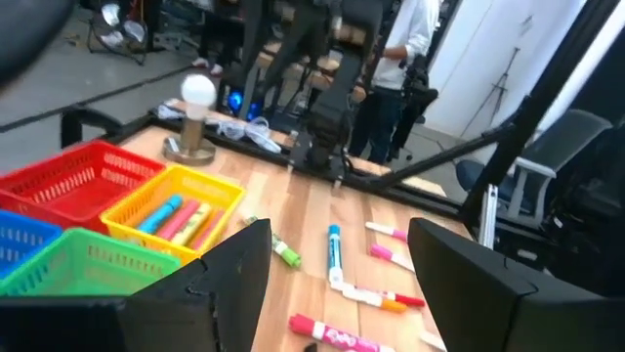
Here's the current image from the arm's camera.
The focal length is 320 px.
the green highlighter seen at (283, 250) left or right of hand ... left
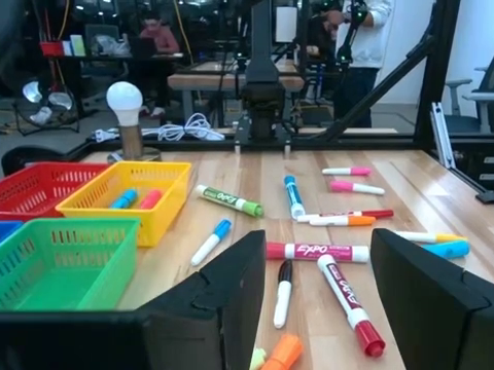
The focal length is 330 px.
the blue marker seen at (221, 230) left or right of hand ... left
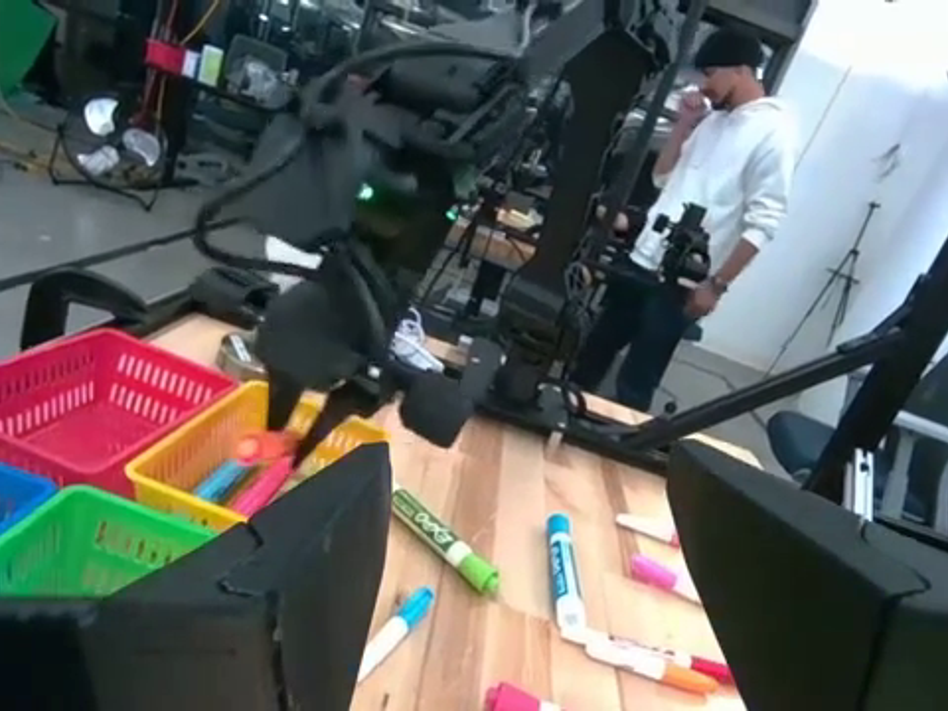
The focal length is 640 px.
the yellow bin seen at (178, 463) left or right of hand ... left
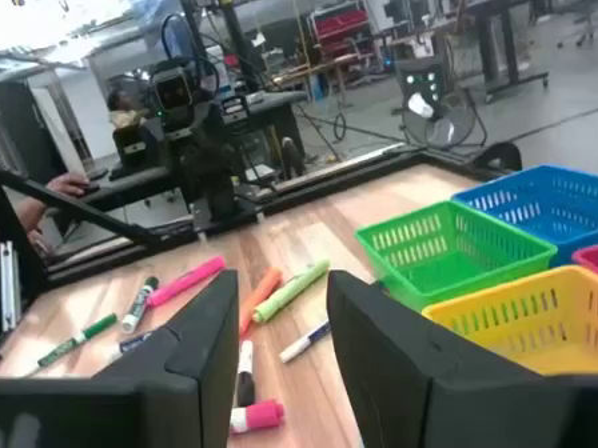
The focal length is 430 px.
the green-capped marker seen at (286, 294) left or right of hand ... right
